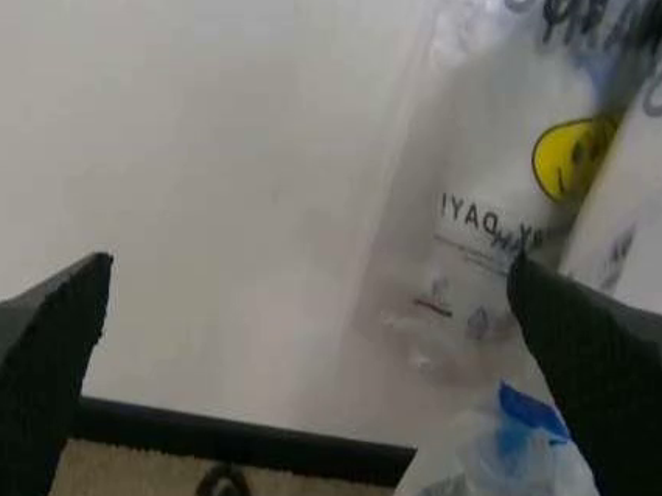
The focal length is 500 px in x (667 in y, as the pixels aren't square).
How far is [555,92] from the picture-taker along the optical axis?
1.368ft

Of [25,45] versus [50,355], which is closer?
[50,355]

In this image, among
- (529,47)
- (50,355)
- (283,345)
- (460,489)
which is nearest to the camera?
(50,355)

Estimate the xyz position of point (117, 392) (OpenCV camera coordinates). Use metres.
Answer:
(-0.235, 0.119, 0.525)

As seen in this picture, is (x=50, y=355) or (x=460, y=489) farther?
(x=460, y=489)

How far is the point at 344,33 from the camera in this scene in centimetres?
39.8

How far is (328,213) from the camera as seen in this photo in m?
0.46

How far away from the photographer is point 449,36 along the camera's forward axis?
1.301ft

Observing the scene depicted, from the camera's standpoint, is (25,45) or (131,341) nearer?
(25,45)

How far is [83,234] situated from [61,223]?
2.0 centimetres

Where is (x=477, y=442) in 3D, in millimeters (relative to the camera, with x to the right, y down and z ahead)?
(97, 98, 348)

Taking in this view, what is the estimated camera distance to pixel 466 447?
343 mm

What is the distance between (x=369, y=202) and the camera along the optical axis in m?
0.46

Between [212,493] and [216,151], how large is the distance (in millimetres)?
303

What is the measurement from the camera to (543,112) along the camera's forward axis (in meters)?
0.42

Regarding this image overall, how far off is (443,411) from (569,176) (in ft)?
0.79

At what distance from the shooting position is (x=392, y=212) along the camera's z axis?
450mm

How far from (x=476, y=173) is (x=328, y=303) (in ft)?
0.54

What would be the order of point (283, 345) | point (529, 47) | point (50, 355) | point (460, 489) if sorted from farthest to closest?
1. point (283, 345)
2. point (529, 47)
3. point (460, 489)
4. point (50, 355)

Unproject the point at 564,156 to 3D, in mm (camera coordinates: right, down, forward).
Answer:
(186, -55, 435)

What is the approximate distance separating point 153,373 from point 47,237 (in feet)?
0.51

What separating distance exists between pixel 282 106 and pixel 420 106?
11.1 cm

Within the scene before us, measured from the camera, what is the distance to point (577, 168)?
43.8 centimetres
